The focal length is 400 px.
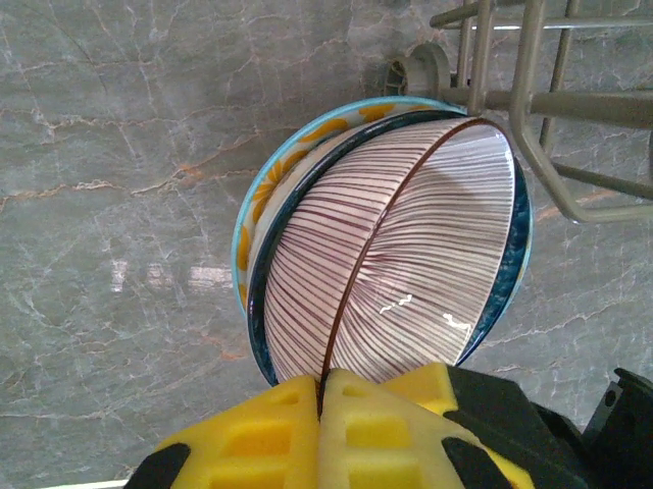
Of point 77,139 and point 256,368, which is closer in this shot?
point 77,139

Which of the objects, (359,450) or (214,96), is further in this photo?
(214,96)

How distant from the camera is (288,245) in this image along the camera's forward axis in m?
0.102

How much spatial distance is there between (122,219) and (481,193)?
6.01 inches

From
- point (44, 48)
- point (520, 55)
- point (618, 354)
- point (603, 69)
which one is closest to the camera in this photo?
point (520, 55)

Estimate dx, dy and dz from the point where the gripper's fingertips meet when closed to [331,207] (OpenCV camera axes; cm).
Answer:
(0.1, -4.4, 0.2)

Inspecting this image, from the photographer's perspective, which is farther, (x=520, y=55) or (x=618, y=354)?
(x=618, y=354)

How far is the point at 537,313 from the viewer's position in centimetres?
25.4

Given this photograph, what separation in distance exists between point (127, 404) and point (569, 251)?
0.271 m

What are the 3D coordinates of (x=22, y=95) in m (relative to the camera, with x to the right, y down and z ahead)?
(-0.118, -0.060, 0.157)

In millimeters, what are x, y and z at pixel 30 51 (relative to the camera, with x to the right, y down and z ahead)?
(-112, -75, 153)

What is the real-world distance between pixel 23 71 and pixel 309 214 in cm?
13.9

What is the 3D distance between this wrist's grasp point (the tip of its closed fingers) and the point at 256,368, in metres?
0.143

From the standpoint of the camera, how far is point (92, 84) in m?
0.161

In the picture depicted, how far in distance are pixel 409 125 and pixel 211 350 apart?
0.540 ft

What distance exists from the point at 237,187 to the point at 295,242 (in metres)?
0.097

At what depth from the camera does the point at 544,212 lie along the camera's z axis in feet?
0.744

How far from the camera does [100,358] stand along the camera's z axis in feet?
0.675

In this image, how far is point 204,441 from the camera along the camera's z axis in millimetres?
63

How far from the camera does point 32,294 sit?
18.7 cm

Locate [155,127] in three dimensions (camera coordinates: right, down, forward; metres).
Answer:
(-0.071, -0.051, 0.171)

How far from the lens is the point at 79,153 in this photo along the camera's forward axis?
16.9 cm

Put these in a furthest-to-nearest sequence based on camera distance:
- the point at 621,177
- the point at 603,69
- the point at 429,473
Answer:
the point at 621,177 > the point at 603,69 > the point at 429,473

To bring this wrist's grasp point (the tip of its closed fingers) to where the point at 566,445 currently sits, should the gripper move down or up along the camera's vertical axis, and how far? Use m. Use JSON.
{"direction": "down", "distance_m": 0.032}

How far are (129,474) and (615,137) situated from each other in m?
0.339

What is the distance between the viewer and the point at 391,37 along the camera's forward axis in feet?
0.580

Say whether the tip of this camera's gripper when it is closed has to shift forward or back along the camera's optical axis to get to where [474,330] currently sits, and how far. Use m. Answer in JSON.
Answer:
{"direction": "forward", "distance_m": 0.067}
